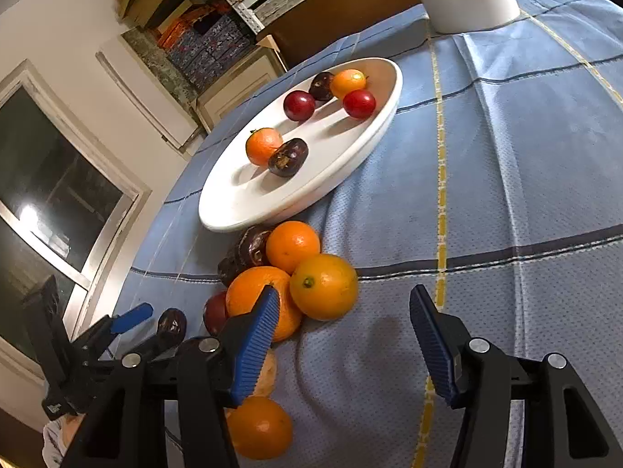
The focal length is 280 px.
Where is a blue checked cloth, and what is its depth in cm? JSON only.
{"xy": [575, 249], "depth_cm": 10.0}
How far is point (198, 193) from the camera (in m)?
0.444
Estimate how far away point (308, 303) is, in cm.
13.7
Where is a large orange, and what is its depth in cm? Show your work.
Pixel: (292, 243)
Edge pixels: (269, 261), (313, 228)
Size in pixels = √((313 − 269)² + (261 − 228)²) = 55 px
True size ≈ 3.5 cm
Distance = focal length × true size ÷ size in pixels = 280 × 3.5 ÷ 55 = 17.8 cm
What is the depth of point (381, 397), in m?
0.112
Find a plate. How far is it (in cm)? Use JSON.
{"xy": [241, 194], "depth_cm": 30.2}
